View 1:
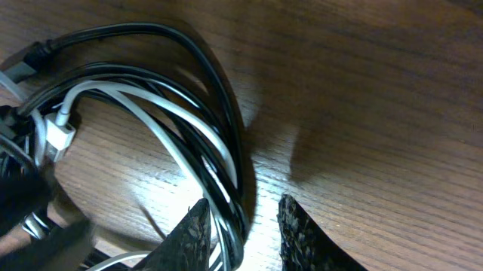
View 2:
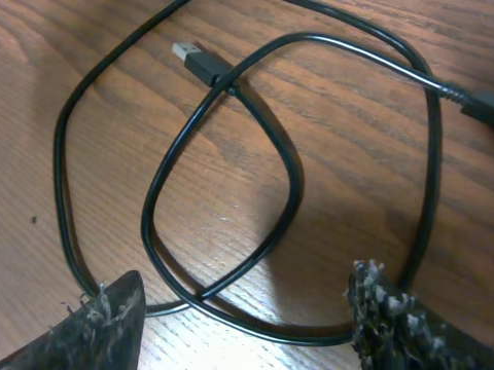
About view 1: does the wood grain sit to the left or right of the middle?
Right.
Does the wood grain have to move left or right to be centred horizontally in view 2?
Right.
